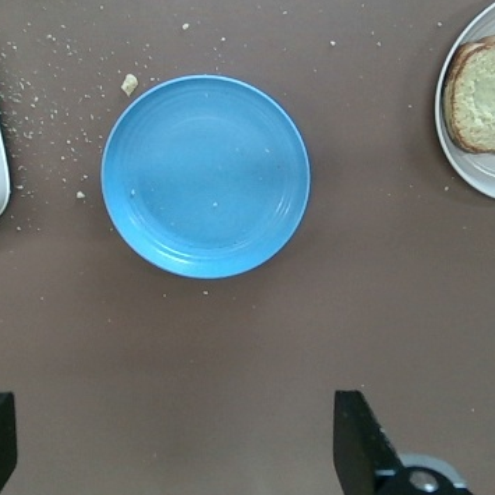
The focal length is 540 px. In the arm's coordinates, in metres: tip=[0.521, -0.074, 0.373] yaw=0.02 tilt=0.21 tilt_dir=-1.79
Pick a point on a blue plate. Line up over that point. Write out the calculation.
Blue plate: at (204, 165)
Spot straight below the gripper: (219, 150)
Error right in the image ≈ -0.015 m
Error up in the image ≈ -0.015 m
Image right, in the arm's axes = (cos(yaw), sin(yaw)) = (cos(0.02), sin(0.02)) = (1.000, 0.020)
Image up, in the arm's axes = (-sin(yaw), cos(yaw)) = (-0.020, 1.000)
Move = error right × image right + error up × image up = -0.015 × (1.000, 0.020) + (-0.015) × (-0.020, 1.000) = (-0.015, -0.015) m
New position = tip + move = (0.521, -0.074) + (-0.015, -0.015) = (0.506, -0.089) m
Distance to move = √((-0.015)² + (-0.015)²) = 0.021 m
Lined up before moving (within 0.02 m)? 0.021 ≥ 0.02, so no
